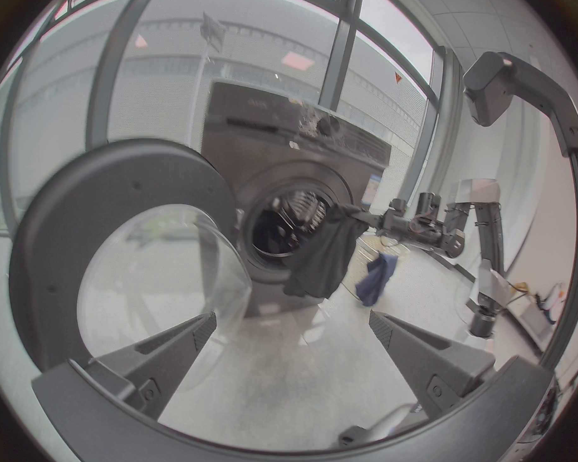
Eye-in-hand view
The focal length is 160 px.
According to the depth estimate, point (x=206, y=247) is 9.9 inches from the camera.
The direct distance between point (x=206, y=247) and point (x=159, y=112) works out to 42.0 inches.
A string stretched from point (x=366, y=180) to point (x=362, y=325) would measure 29.4 inches.
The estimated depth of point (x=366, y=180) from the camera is 20.2 inches.
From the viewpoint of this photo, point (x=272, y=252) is 26.8 inches away.
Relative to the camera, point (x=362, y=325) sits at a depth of 30.2 inches.
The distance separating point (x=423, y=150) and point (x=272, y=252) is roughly 85.2 inches.
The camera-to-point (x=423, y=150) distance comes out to 58.7 inches.
